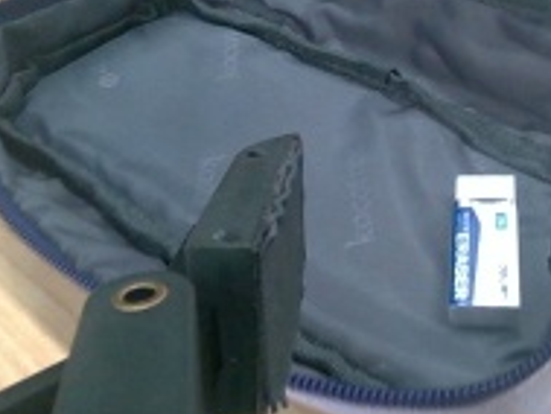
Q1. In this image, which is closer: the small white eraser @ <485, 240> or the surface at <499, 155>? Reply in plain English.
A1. the small white eraser @ <485, 240>

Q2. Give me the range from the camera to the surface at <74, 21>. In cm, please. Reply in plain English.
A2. About 24.9 cm.

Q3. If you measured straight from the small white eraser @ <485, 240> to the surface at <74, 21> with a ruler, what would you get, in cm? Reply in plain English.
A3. I'd say 17.5 cm.

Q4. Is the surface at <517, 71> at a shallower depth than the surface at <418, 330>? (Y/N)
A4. N

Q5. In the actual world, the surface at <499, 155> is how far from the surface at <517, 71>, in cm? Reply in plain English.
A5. That's roughly 2.8 cm.

